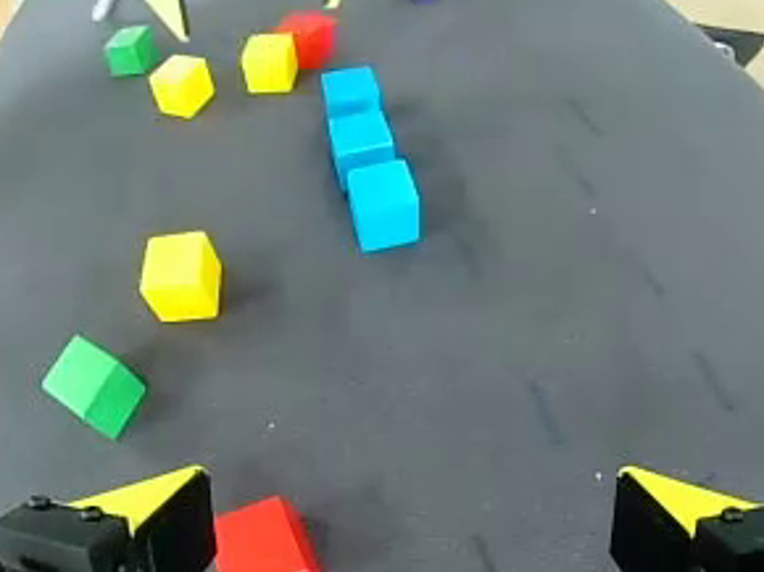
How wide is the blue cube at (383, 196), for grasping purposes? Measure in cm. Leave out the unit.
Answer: 3.1
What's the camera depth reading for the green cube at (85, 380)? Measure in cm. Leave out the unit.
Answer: 19.8
